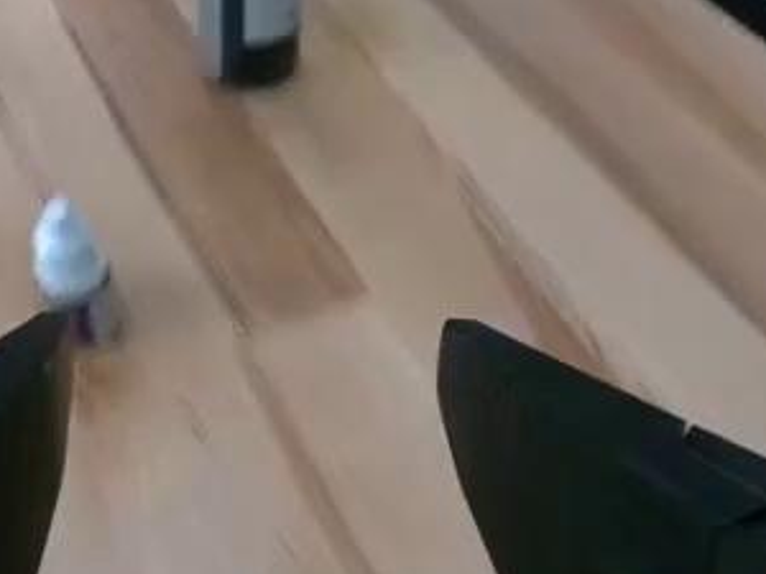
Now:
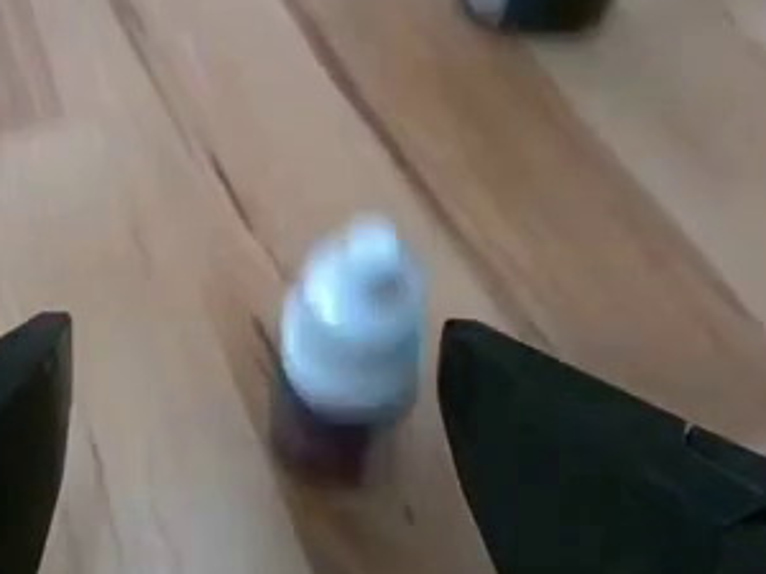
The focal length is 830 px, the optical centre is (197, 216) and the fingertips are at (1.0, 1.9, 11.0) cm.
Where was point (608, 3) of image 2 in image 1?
[294, 64]
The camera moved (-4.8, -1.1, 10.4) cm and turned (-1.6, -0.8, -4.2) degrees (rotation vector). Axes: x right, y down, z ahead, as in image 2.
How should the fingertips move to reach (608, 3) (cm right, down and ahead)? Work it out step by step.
Same point in image 1: (294, 64)
Lens distortion: small
Corrected for the turn = (294, 64) rotated by (1.6, 0.8, 4.2) degrees = (318, 48)
Shift in x = 318 − 608 = -290 px
Pixels from centre = 318 − 197 = 121 px
Depth = (focal length × move right − pixels from centre × move ahead) ÷ shift = (830 × (-4.8) − 121 × 10.4) ÷ (-290) = (-3984 − 1258.4) ÷ (-290) = -5242.4 ÷ (-290) = 18.1 cm
Right of the camera = (x − centre x) × depth ÷ focal length = (608 − 197) × 18.1 ÷ 830 = 9.0 cm
Down from the camera = (y − centre y) × depth ÷ focal length = (3 − 216) × 18.1 ÷ 830 = -4.6 cm
Offset = (right, down, depth) − fingertips = (9.0, -4.6, 18.1) − (1.0, 1.9, 11.0) = (8.0, -6.5, 7.1) cm
Would closing now pinch that exact spot? no
